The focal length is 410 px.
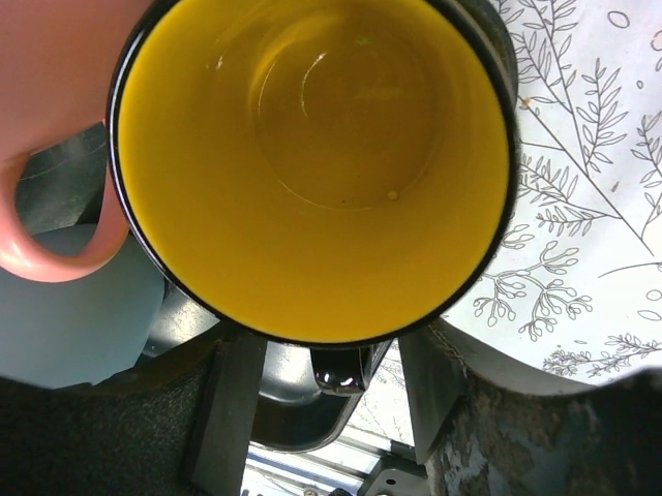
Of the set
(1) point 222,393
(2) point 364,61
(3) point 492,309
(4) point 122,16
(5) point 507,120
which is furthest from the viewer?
(3) point 492,309

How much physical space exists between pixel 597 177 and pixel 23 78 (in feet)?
0.616

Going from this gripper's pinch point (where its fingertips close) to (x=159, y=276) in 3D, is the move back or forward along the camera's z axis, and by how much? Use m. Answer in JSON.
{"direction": "forward", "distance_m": 0.052}

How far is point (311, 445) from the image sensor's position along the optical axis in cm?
22.8

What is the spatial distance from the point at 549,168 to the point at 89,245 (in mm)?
169

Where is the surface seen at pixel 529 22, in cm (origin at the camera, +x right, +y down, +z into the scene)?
(6.7, -7.9, 13.7)

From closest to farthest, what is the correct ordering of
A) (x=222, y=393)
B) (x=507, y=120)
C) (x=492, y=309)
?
(x=507, y=120)
(x=222, y=393)
(x=492, y=309)

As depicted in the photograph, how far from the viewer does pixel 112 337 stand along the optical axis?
159 mm

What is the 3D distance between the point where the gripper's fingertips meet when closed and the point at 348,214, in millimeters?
36

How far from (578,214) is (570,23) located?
0.073 meters

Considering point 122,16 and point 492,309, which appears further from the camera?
point 492,309

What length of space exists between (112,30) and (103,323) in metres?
0.105

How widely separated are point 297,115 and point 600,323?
0.556ft

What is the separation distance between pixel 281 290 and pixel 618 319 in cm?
16.6

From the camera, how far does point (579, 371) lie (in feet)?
0.676

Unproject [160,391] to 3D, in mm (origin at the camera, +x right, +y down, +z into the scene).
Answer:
(-27, 22, 64)

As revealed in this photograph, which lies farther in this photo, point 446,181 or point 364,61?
point 364,61

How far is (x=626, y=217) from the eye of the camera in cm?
16.5

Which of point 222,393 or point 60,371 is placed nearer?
point 222,393

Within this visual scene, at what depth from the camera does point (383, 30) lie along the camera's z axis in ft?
0.448

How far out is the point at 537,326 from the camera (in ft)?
0.645

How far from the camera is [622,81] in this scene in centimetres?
14.2

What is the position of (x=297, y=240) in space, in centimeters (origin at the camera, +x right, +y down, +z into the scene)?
(-1.3, -0.4, 14.0)

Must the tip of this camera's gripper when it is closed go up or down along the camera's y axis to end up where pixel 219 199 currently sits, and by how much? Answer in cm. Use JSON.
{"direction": "up", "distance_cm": 3.5}

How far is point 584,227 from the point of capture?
0.169 m

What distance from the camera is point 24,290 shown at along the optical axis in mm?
141

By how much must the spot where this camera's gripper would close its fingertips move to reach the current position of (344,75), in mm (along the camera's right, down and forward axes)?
(5, -84, 0)
